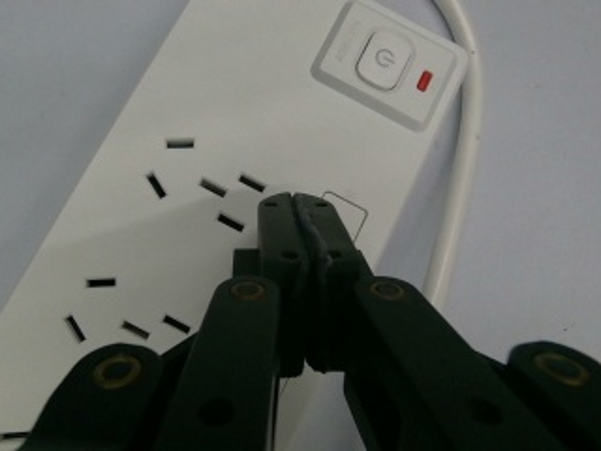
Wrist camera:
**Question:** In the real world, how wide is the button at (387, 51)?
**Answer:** 1.3 cm.

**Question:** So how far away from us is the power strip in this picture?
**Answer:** 11.9 cm.

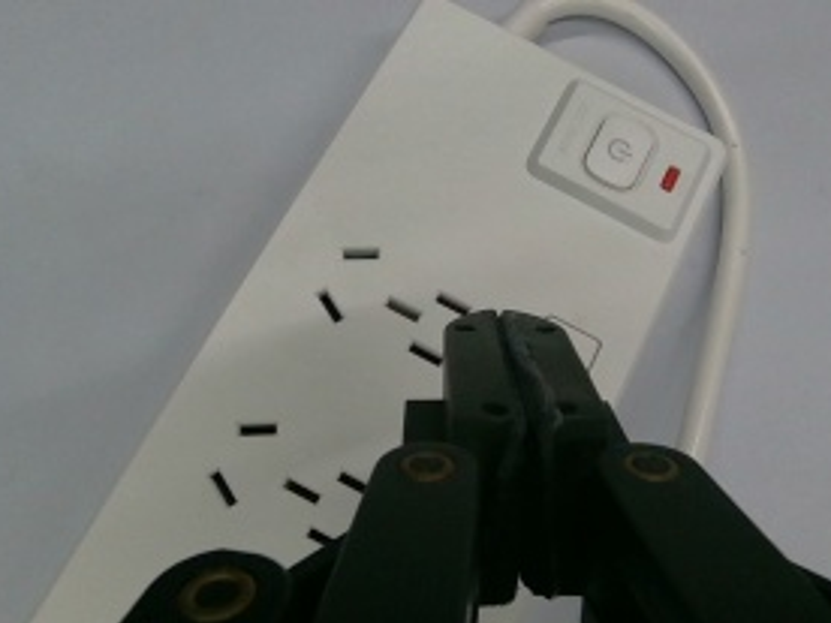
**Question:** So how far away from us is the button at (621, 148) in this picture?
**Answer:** 15.3 cm.

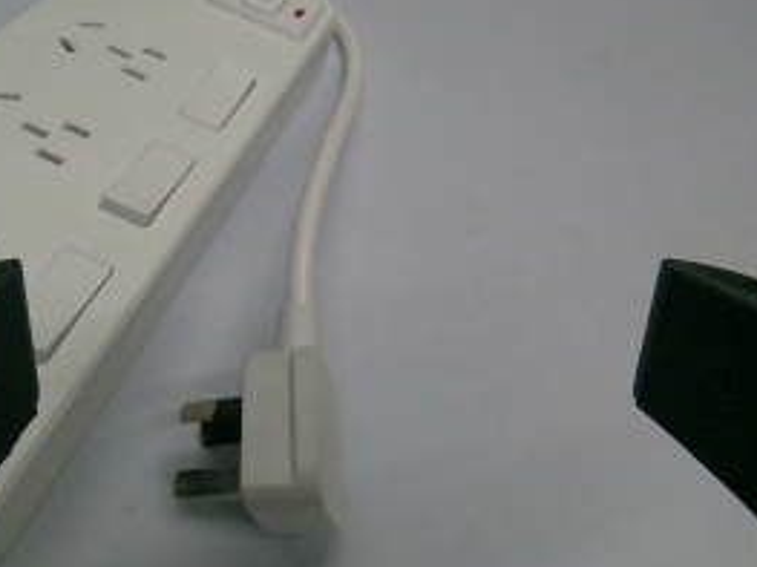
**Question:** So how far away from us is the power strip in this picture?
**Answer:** 16.7 cm.

